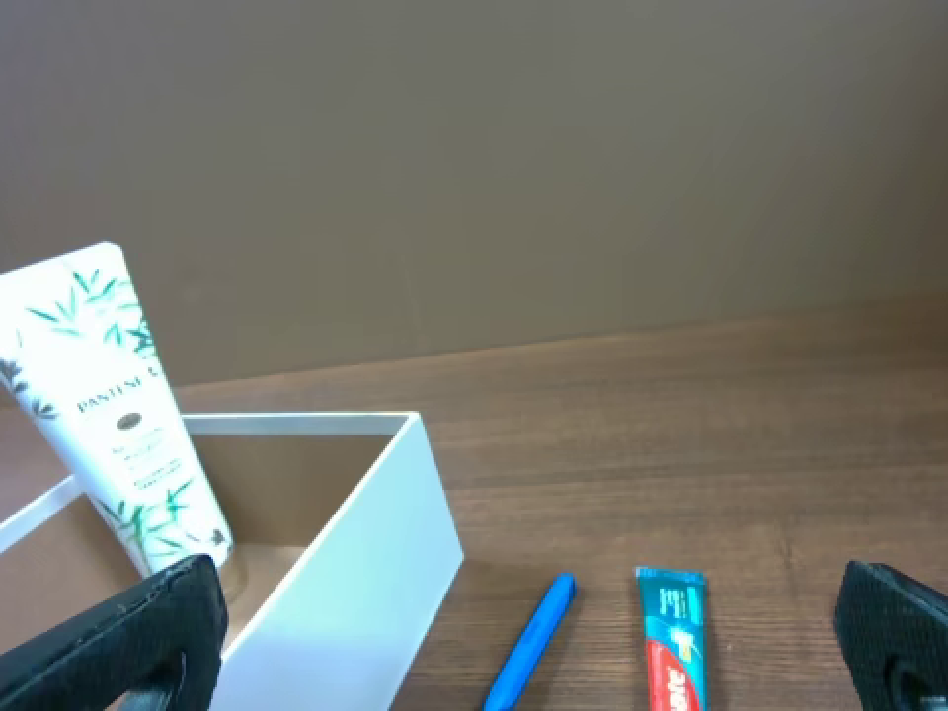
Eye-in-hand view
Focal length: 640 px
fingertips to the right of the soft white shampoo tube seen at (50,316)? Answer yes or no.
Answer:
yes
Find the toothpaste tube seen at (674,589) in the image. Is the soft white shampoo tube seen at (50,316) to the right or left of it?
Answer:
left
If you start at the soft white shampoo tube seen at (50,316) and move toward the toothpaste tube seen at (674,589) in the picture, do you go down or up?
Answer:
down
Would advancing the gripper 37 cm along its pointing direction carry the fingertips beyond the point level with the toothpaste tube seen at (674,589)? Answer yes or no.
Answer:
yes
